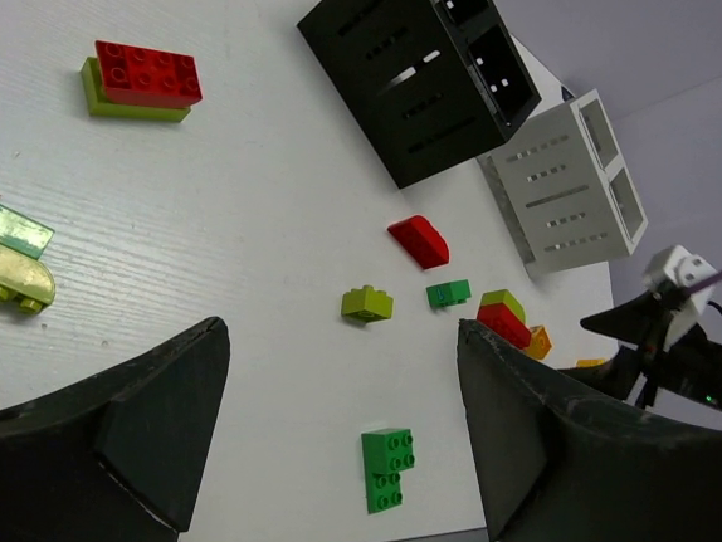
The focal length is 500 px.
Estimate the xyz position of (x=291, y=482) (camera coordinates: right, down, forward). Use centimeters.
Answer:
(-5.2, 15.8, 36.7)

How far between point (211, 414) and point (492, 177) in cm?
57.1

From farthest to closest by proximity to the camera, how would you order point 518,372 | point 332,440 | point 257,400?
point 332,440, point 257,400, point 518,372

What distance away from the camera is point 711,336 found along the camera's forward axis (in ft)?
2.503

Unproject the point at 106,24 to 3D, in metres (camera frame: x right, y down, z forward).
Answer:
(-0.179, -0.173, 0.343)

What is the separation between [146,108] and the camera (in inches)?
13.18

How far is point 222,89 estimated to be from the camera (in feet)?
1.300

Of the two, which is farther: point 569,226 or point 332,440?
point 569,226

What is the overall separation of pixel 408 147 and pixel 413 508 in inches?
13.26

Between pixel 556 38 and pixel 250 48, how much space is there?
58.0cm

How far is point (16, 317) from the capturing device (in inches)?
10.79

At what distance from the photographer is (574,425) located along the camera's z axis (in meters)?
0.070

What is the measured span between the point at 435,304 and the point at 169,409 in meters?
0.421

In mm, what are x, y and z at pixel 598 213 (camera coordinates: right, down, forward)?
(275, -67, 571)

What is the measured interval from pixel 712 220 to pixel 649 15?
1.117 ft

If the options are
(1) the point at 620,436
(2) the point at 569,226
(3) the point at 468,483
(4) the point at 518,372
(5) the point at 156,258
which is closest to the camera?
(1) the point at 620,436

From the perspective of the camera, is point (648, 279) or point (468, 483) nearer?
point (648, 279)

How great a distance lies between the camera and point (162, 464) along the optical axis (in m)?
0.101

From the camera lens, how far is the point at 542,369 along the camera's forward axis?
0.332ft

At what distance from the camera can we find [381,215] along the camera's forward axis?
1.617 feet

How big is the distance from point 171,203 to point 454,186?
34.7 centimetres

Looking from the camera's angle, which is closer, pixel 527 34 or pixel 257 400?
pixel 257 400

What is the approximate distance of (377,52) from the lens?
439mm
